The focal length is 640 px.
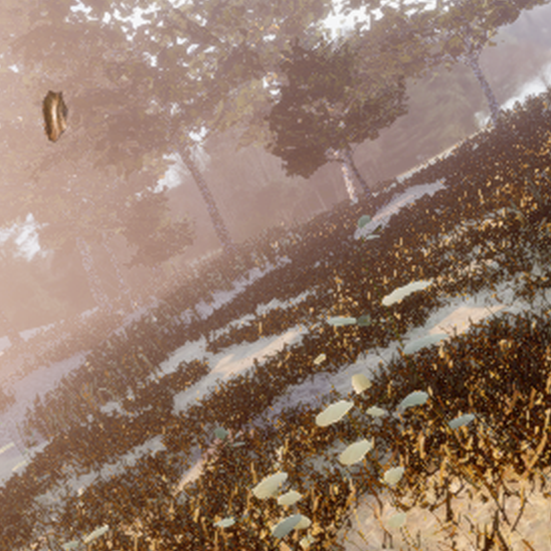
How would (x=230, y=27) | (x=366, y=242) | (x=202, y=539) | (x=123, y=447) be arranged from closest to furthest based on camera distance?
1. (x=202, y=539)
2. (x=123, y=447)
3. (x=366, y=242)
4. (x=230, y=27)

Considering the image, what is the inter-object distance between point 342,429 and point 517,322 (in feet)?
9.96

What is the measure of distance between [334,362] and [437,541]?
711 cm

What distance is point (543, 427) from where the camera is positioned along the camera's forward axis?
7.31m

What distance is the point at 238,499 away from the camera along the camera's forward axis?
29.7 feet

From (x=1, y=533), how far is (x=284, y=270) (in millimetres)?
17203

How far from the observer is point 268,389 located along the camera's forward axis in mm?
13785

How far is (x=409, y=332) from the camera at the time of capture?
502 inches

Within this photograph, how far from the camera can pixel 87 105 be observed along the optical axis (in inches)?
1532

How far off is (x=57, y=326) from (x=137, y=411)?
54.4 metres

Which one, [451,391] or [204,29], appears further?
[204,29]

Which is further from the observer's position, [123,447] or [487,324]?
[123,447]

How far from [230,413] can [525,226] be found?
25.5 feet

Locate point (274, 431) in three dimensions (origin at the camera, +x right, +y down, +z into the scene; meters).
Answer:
(-0.08, 2.71, 11.14)

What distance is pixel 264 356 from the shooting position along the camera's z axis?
15.5m

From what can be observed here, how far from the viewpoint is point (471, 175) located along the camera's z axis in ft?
85.3

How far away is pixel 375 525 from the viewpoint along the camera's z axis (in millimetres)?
7005

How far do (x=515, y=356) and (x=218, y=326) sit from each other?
1556 cm

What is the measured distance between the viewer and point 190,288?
3652 cm

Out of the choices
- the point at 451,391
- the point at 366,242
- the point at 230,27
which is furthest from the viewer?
the point at 230,27

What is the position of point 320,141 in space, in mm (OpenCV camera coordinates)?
(1953, -6346, 31502)

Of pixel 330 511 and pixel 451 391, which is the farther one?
pixel 451 391

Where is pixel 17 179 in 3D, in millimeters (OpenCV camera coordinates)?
(-26292, -9618, 62432)
